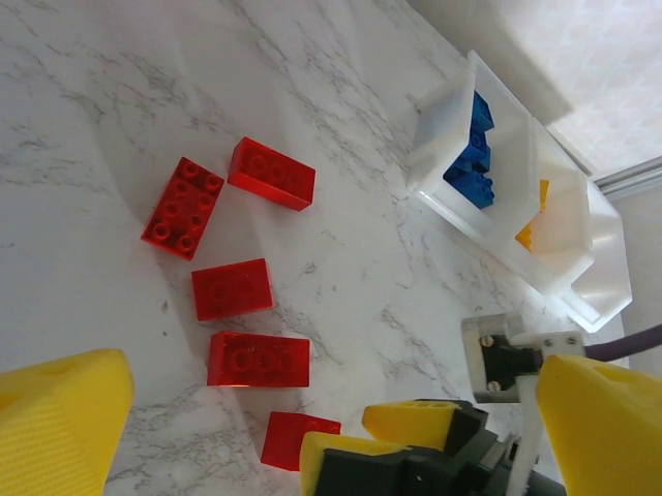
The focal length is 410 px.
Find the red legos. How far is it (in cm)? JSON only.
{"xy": [233, 288], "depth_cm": 25.7}
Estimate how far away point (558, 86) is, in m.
0.665
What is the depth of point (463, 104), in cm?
40.1
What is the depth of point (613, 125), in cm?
72.4
